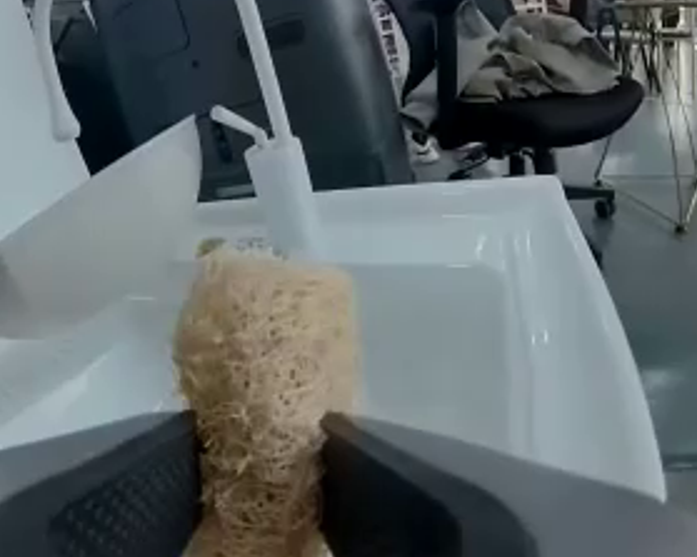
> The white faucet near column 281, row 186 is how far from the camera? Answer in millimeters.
341
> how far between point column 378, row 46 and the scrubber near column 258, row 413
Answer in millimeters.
841
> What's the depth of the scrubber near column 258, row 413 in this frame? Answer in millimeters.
97
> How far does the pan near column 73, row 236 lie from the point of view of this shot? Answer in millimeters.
189
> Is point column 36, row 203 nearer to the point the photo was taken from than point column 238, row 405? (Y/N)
N
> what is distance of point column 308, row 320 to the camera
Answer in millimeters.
104
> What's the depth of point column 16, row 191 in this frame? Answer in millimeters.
436
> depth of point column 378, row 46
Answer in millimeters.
736
